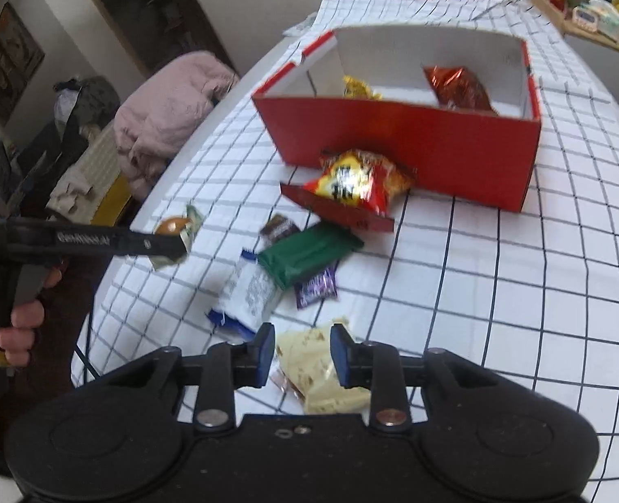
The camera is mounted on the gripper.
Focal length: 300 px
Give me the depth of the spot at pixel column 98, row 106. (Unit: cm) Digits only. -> 144.8
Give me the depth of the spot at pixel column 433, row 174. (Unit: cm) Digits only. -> 26.5
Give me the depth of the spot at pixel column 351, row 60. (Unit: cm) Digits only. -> 40.4
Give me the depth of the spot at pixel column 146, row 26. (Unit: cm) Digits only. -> 234.3
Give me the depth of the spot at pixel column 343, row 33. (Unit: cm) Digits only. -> 36.8
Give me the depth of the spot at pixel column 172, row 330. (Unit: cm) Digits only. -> 29.7
